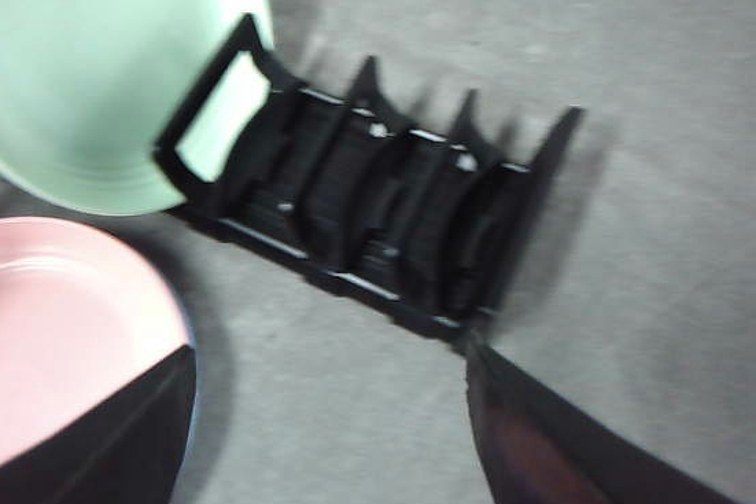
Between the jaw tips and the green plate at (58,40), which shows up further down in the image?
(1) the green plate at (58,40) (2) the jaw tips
(2)
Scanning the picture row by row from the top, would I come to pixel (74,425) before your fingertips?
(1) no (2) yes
(1)
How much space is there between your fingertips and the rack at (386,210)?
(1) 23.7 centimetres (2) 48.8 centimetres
(1)
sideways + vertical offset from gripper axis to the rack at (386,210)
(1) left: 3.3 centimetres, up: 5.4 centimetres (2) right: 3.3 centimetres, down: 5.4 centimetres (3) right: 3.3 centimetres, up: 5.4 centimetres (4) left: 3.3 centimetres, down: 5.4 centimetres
(2)
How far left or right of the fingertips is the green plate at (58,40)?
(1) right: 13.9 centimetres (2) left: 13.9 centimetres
(2)
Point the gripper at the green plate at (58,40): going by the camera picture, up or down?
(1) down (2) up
(2)
